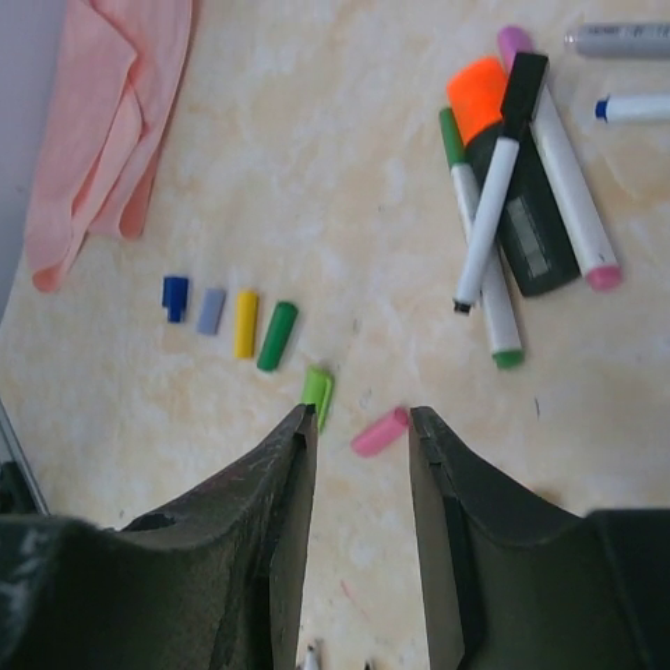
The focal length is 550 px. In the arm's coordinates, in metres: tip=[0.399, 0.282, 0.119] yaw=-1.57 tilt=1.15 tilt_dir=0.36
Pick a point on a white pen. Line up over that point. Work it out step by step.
White pen: at (585, 231)
Where the gripper would land: (518, 417)
Offset right in the image: about 0.036 m
Offset up in the image: about 0.070 m
Image right, in the arm's axes = (cos(yaw), sin(yaw)) = (cos(-1.57), sin(-1.57)) = (0.001, -1.000)
Image up, in the arm's axes = (-sin(yaw), cos(yaw)) = (1.000, 0.001)
Move = offset right * image right + offset up * image up = 0.036 * (0.001, -1.000) + 0.070 * (1.000, 0.001) = (0.070, -0.036) m
Goal = tip + move = (0.399, 0.282) + (0.070, -0.036) = (0.469, 0.246) m
Distance to move = sqrt(0.070^2 + (-0.036)^2) = 0.079 m
Lined up before moving (within 0.02 m)? 0.079 >= 0.02, so no
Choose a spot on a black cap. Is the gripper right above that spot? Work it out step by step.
Black cap: at (529, 66)
Where the gripper would land: (518, 417)
Offset right in the image: about 0.024 m
Offset up in the image: about 0.134 m
Image right, in the arm's axes = (cos(yaw), sin(yaw)) = (cos(-1.57), sin(-1.57)) = (0.001, -1.000)
Image up, in the arm's axes = (-sin(yaw), cos(yaw)) = (1.000, 0.001)
Move = offset right * image right + offset up * image up = 0.024 * (0.001, -1.000) + 0.134 * (1.000, 0.001) = (0.134, -0.024) m
Goal = tip + move = (0.399, 0.282) + (0.134, -0.024) = (0.533, 0.258) m
Distance to move = sqrt(0.134^2 + (-0.024)^2) = 0.136 m
Lined up (within 0.02 m)? 0.136 >= 0.02, so no
